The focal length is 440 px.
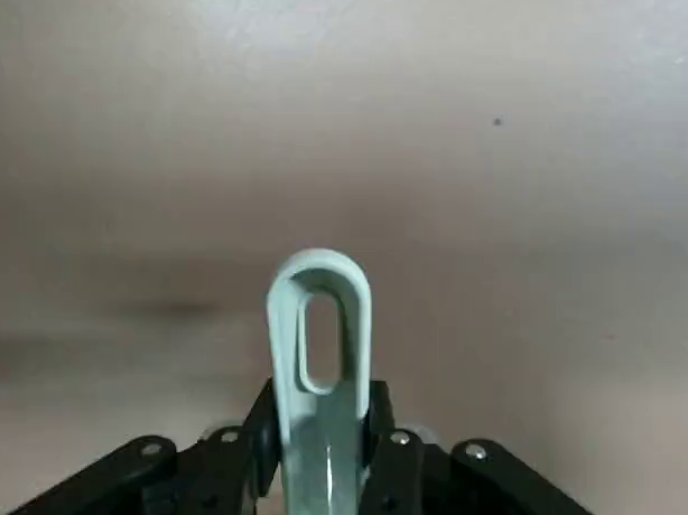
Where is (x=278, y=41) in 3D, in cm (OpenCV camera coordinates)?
(-3.4, -11.4, 22.9)

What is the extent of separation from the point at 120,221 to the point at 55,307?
0.069 meters

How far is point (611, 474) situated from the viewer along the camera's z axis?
264 millimetres

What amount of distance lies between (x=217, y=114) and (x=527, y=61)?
0.167 m

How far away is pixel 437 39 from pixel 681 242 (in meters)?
0.175

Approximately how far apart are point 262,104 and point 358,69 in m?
0.054

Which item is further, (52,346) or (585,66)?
(52,346)

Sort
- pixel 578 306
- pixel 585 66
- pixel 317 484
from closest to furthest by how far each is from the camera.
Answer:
pixel 317 484, pixel 585 66, pixel 578 306

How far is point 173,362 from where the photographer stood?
26.4cm

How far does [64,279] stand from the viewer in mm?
258

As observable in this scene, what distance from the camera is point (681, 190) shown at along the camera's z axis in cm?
23.2

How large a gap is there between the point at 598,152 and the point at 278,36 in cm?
18.2

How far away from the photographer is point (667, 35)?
22.0cm

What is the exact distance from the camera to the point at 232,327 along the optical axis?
0.847ft

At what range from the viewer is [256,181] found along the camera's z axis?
0.243 m

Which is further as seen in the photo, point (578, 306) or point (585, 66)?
point (578, 306)

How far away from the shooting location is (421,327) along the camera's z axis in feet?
0.831

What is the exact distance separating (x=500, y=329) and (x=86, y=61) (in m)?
0.274

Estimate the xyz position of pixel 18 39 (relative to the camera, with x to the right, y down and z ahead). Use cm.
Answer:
(-17.4, -11.6, 23.5)

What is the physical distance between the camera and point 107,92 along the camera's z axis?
238mm

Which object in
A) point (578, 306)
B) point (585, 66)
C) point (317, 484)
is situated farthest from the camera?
point (578, 306)

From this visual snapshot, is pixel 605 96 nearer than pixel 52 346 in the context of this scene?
Yes

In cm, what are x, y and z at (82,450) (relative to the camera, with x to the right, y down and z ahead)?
(-16.7, 12.4, 27.8)
